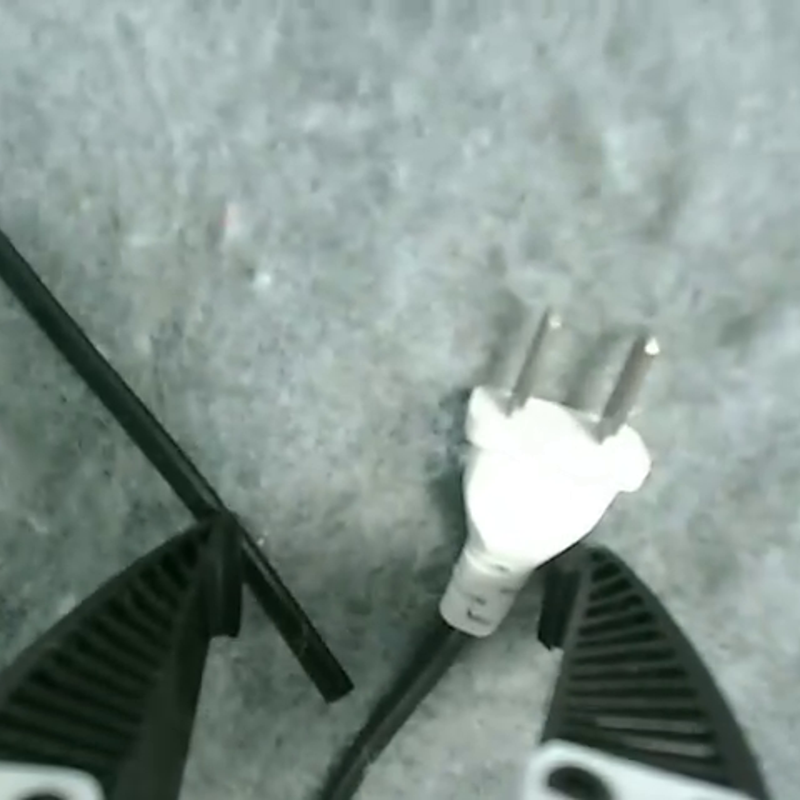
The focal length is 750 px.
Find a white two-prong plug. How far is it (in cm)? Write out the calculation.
Pixel: (550, 465)
Edges: (466, 468), (634, 491)
Size in pixels = √((634 − 466)² + (491 − 468)²) = 170 px
Real size ≈ 2.3 cm
Distance from the camera = focal length × real size / size in pixels = 750 × 2.3 / 170 = 10.1 cm
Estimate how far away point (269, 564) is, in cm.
12.7
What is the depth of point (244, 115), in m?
0.10
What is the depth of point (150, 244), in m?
0.11
